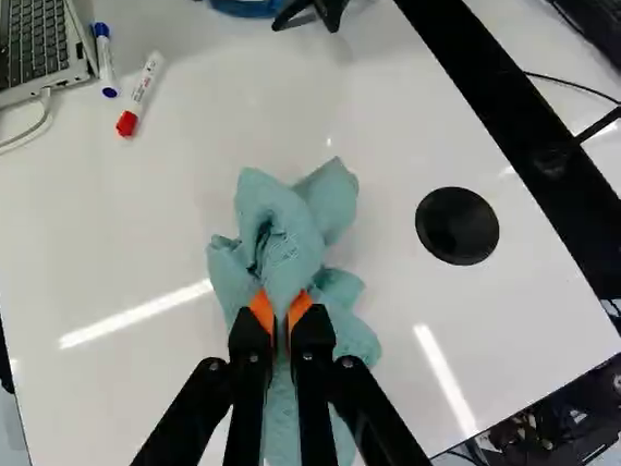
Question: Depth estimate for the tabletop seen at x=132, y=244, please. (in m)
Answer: Roughly 0.295 m.

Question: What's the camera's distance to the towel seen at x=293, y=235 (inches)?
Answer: Its depth is about 6.0 in.

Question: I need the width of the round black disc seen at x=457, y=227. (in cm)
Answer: Roughly 9.0 cm.

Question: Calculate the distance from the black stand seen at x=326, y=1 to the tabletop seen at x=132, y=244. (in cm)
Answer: That's roughly 34.3 cm.

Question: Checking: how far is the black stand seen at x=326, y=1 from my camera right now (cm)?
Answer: It's about 27.8 cm away.

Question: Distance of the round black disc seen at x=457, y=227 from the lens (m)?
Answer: The camera is 0.283 m from the round black disc seen at x=457, y=227.

